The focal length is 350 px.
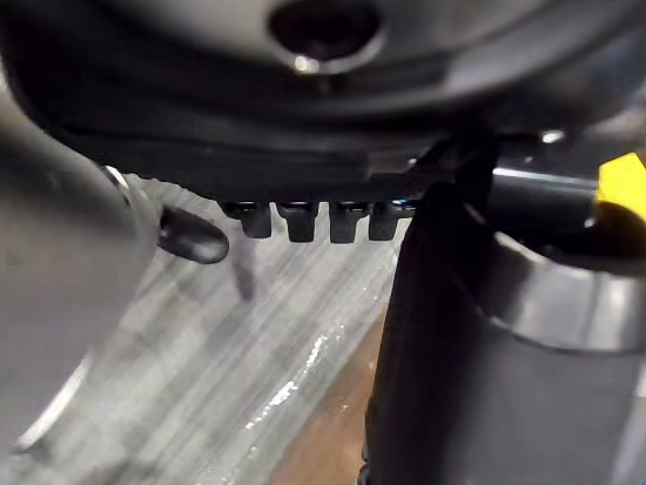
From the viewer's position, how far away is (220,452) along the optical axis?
2.006ft

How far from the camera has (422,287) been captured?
61 mm

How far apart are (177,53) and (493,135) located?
44 mm

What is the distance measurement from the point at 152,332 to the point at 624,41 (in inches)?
25.57

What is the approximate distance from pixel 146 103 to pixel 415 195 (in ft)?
0.203

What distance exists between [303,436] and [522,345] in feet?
2.146

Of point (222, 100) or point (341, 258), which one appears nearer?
point (222, 100)

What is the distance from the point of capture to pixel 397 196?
9.2 centimetres

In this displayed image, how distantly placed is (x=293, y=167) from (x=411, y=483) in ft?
0.200

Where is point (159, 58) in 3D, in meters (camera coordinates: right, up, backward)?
(-0.020, 0.023, -0.045)

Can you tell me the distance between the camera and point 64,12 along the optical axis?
0.136 ft

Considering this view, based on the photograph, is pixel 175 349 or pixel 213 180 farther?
pixel 175 349

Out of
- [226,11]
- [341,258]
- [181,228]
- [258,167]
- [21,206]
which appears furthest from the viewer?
[341,258]

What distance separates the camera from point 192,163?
68 mm

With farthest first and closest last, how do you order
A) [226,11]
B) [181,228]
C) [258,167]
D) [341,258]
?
[341,258]
[181,228]
[258,167]
[226,11]

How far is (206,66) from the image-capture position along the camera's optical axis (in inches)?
1.81

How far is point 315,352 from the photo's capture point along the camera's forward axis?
2.174 ft

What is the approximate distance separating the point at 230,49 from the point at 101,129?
2.6cm

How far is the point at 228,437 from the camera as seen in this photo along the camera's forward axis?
0.616 metres

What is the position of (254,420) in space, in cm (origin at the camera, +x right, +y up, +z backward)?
(-12.8, -33.1, -62.9)

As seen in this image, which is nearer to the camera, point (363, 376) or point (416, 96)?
point (416, 96)

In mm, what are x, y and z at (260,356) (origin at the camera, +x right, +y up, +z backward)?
(-116, -210, -631)

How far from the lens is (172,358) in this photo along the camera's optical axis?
587mm
